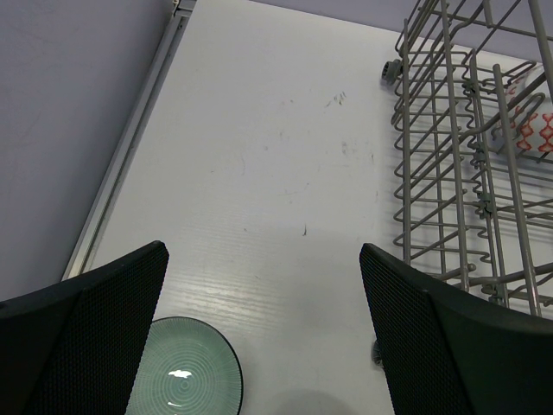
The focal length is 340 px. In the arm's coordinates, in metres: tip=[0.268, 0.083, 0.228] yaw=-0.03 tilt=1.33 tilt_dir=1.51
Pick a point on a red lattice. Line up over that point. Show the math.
Red lattice: pixel (546, 133)
Spot straight below the gripper: (245, 320)
Offset right in the picture ≈ 0.330 m
Offset up in the picture ≈ 0.199 m
Picture right, in the arm's axes = (cos(yaw), sin(yaw)) = (cos(-0.03), sin(-0.03)) = (1.000, -0.030)
Picture up, in the arm's axes = (-sin(yaw), cos(yaw)) = (0.030, 1.000)
Move = offset right · picture right + offset up · picture up = 0.330 · (1.000, -0.030) + 0.199 · (0.030, 1.000) = (0.336, 0.189) m
Goal = tip + move = (0.268, 0.083) + (0.336, 0.189) = (0.604, 0.272) m
Distance to move = √(0.336² + 0.189²) = 0.386 m
Lined up already (within 0.02 m)? 0.386 ≥ 0.02, so no
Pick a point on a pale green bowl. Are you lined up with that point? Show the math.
Pale green bowl: pixel (188, 375)
Spot straight below the gripper: (245, 320)
Offset right in the picture ≈ -0.050 m
Offset up in the picture ≈ -0.053 m
Picture right, in the arm's axes = (cos(yaw), sin(yaw)) = (cos(-0.03), sin(-0.03)) = (1.000, -0.030)
Picture up, in the arm's axes = (-sin(yaw), cos(yaw)) = (0.030, 1.000)
Move = offset right · picture right + offset up · picture up = -0.050 · (1.000, -0.030) + (-0.053) · (0.030, 1.000) = (-0.052, -0.051) m
Goal = tip + move = (0.268, 0.083) + (-0.052, -0.051) = (0.216, 0.032) m
Distance to move = √((-0.052)² + (-0.051)²) = 0.073 m
Lined up (within 0.02 m)? 0.073 ≥ 0.02, so no
